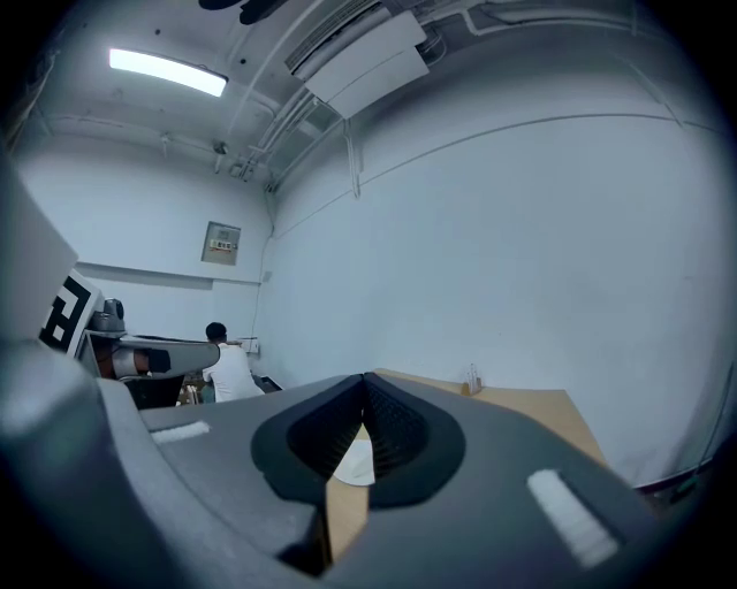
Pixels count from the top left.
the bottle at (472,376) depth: 63 cm
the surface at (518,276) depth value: 61 cm
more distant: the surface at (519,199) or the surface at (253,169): the surface at (253,169)
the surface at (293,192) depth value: 189 cm
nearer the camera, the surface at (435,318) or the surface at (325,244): the surface at (435,318)
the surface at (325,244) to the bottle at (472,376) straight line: 135 cm
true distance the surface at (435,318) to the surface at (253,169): 261 cm
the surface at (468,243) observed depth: 76 cm
